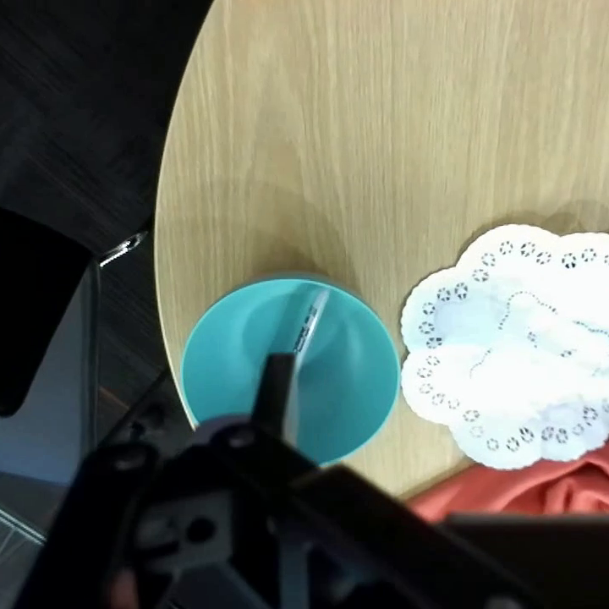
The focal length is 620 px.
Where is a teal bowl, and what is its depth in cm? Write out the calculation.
Position in the image: (350, 370)
Opposite edges: (191, 332), (396, 395)
Size in pixels = sqrt((396 - 191)^2 + (395 - 332)^2) = 214 px
Actual size ≈ 17.0 cm
Distance = focal length * actual size / size in pixels = 620 * 17.0 / 214 = 49.3 cm
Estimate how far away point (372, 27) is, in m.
0.45
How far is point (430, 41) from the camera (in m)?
0.45
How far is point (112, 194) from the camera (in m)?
1.21
